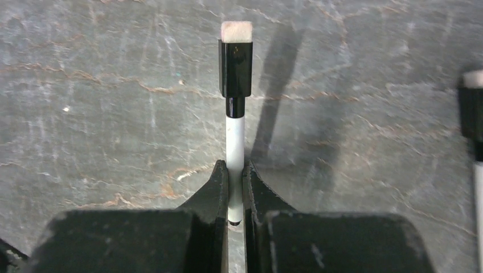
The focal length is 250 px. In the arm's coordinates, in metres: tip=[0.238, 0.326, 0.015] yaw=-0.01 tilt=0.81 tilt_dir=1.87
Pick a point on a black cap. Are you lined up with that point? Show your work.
Black cap: pixel (236, 69)
Where the gripper would land if lowered vertically: (240, 163)
Error right in the picture ≈ 0.013 m
Error up in the picture ≈ 0.051 m
Picture right, in the arm's axes = (cos(yaw), sin(yaw)) = (cos(-0.01), sin(-0.01)) = (1.000, -0.010)
Picture up, in the arm's axes = (-sin(yaw), cos(yaw)) = (0.010, 1.000)
Move = error right × picture right + error up × picture up = 0.013 × (1.000, -0.010) + 0.051 × (0.010, 1.000) = (0.014, 0.051) m
New position = tip + move = (0.238, 0.326) + (0.014, 0.051) = (0.252, 0.377) m
Length of the move = √(0.014² + 0.051²) = 0.053 m
Lined up (within 0.02 m)? 0.053 ≥ 0.02, so no
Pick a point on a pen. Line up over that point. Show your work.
Pen: pixel (235, 133)
Where the gripper would land if lowered vertically: (240, 163)
Error right in the picture ≈ 0.010 m (measured parallel to the ground, though from here the point appears left of the landing spot)
Error up in the picture ≈ 0.023 m
Picture right, in the arm's axes = (cos(yaw), sin(yaw)) = (cos(-0.01), sin(-0.01)) = (1.000, -0.010)
Picture up, in the arm's axes = (-sin(yaw), cos(yaw)) = (0.010, 1.000)
Move = error right × picture right + error up × picture up = 0.010 × (1.000, -0.010) + 0.023 × (0.010, 1.000) = (0.010, 0.023) m
New position = tip + move = (0.238, 0.326) + (0.010, 0.023) = (0.248, 0.349) m
Length of the move = √(0.010² + 0.023²) = 0.025 m
Lined up before the move (within 0.02 m)? 0.025 ≥ 0.02, so no
